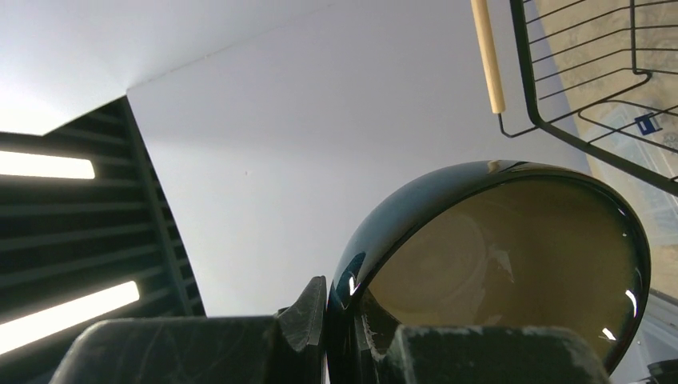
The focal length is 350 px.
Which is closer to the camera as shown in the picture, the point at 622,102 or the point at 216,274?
the point at 622,102

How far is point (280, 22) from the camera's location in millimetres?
751

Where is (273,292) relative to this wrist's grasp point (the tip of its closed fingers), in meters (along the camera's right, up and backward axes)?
(-0.169, -0.191, -0.678)

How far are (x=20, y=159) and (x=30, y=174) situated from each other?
87mm

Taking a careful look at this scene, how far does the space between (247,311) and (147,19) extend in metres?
0.643

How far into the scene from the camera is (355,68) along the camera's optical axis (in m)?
0.754

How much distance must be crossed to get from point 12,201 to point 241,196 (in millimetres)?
1524

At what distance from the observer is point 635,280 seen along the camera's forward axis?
5.45 inches

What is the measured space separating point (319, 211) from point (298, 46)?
1.218ft

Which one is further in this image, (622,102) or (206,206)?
(206,206)

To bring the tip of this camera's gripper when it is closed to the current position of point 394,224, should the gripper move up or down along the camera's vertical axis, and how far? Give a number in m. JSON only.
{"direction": "up", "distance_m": 0.027}

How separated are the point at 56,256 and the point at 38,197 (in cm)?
32.0

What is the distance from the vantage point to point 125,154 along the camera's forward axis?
7.706ft

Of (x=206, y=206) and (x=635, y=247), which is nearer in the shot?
(x=635, y=247)

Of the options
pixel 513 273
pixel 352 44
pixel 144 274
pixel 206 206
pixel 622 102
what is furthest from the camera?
pixel 144 274

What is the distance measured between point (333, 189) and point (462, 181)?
67.4 centimetres

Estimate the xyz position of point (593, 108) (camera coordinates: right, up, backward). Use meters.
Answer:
(0.438, 0.155, -0.605)

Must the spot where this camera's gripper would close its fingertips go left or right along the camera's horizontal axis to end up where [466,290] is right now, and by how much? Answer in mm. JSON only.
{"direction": "right", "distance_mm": 59}

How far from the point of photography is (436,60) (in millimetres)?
730

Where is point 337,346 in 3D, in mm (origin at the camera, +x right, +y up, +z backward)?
(-2, -41, -96)

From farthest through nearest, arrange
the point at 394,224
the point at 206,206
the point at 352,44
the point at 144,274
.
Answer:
1. the point at 144,274
2. the point at 206,206
3. the point at 352,44
4. the point at 394,224

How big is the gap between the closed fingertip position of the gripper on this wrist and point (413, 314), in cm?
4.2

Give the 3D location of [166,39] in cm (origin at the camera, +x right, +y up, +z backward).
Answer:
(-34.6, 30.4, -66.6)

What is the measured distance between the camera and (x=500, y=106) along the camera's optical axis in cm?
50.1

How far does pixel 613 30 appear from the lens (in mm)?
500

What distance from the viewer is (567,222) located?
14.2 cm

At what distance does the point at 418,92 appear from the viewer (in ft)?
2.429
